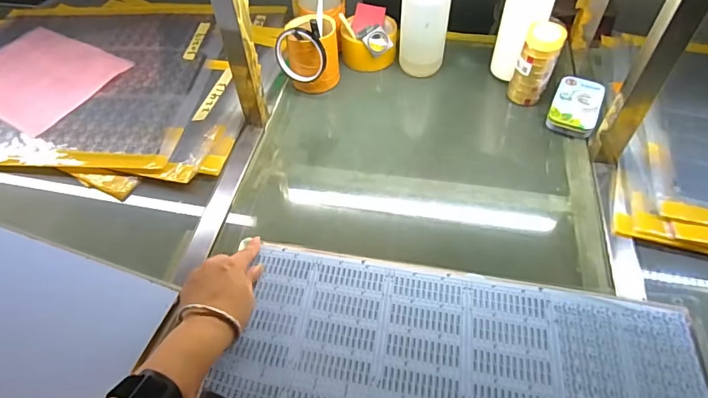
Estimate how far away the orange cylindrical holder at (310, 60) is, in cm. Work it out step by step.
Edges: (311, 14), (311, 94)
Real span ≈ 13.1 cm
Span in the image = 94 − 14 = 80 px
Focal length ≈ 450 px
Distance from the camera = focal length × real span / span in the image = 450 × 13.1 / 80 = 73.7 cm
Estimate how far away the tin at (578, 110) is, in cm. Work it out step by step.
Edges: (584, 78), (568, 135)
Real span ≈ 8.7 cm
Span in the image = √((584 − 568)² + (135 − 78)²) = 59 px
Distance from the camera = focal length × real span / span in the image = 450 × 8.7 / 59 = 66.4 cm
